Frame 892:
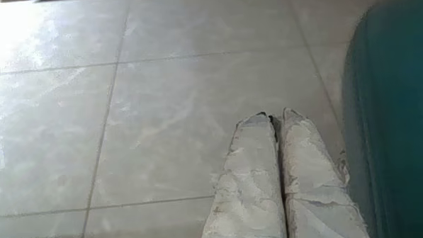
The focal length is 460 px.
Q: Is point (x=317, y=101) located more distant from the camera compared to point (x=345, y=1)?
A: No
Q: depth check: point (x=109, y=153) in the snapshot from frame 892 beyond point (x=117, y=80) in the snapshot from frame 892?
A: No
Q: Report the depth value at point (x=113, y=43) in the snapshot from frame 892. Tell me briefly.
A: Close to 5.1 ft.
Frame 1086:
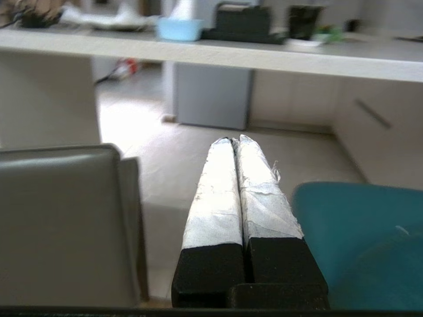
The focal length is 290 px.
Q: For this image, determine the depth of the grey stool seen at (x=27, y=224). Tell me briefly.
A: Estimated at 1.0 ft.
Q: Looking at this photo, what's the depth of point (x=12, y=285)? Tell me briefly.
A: 1.1 ft, roughly.
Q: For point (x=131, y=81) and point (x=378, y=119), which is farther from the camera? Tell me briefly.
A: Point (x=131, y=81), it's more distant.
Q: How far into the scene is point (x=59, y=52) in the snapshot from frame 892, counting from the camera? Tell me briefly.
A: I'd say 5.0 ft.
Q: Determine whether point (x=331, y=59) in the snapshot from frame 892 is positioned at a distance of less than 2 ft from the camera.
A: No
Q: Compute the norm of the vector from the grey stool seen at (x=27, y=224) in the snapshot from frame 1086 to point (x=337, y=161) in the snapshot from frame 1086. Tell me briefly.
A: Around 6.7 ft.
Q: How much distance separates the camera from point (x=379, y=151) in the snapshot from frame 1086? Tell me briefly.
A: Depth: 5.1 ft.
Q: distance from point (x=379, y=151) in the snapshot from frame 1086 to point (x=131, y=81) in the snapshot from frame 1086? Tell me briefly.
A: They're about 10.8 ft apart.
